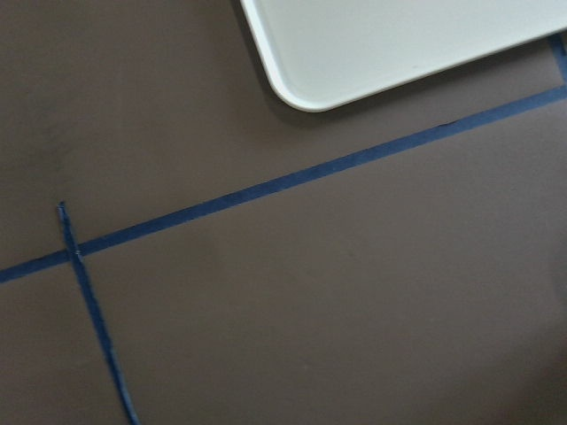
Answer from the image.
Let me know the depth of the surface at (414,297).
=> The depth is 321 mm.
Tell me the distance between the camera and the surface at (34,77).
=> It's about 328 mm away.
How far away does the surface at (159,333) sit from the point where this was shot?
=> I'd estimate 328 mm.
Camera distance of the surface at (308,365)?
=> The surface at (308,365) sits about 324 mm away.
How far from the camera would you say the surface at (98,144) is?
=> The depth is 328 mm.
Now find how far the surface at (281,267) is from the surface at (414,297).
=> About 106 mm apart.
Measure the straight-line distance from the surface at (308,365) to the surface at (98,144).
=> I'd say 241 mm.
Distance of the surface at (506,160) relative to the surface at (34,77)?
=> Looks like 377 mm.
